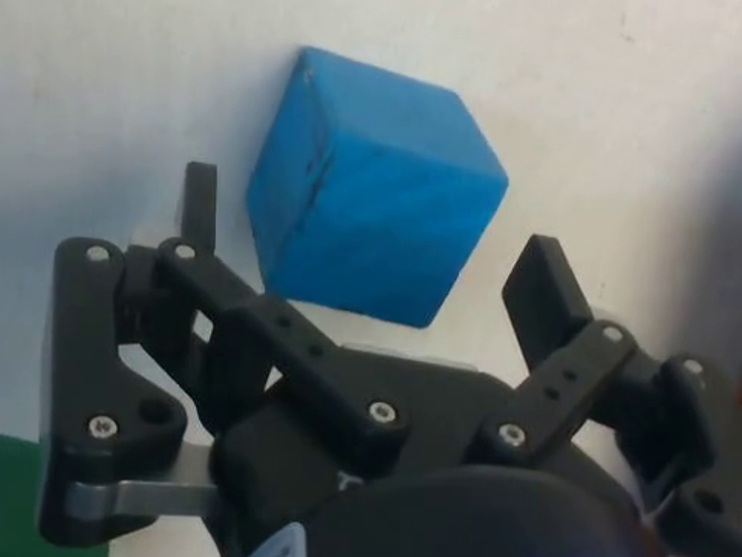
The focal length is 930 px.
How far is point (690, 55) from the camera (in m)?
0.267
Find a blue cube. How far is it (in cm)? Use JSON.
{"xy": [380, 182], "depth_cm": 22.6}
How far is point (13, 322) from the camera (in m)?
0.306
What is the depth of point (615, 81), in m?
0.270
